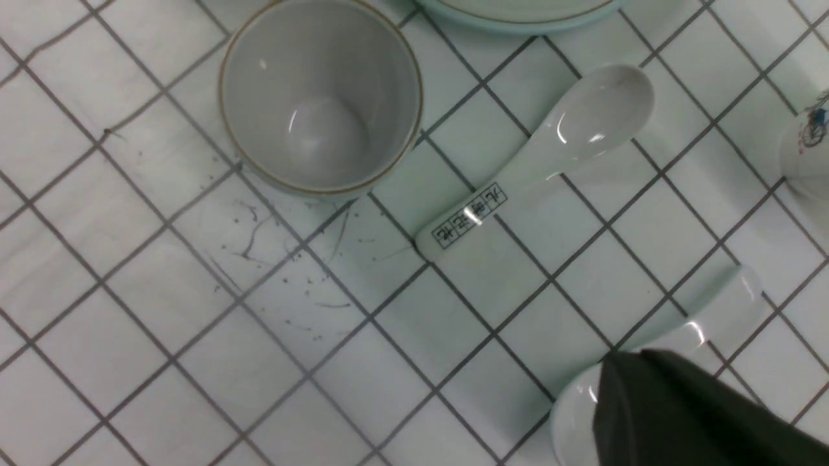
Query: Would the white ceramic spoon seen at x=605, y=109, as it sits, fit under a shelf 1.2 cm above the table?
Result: No.
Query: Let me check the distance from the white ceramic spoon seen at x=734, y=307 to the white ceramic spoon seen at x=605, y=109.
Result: 12.9 cm.
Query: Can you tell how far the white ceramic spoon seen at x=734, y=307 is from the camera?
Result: 31.6 cm.
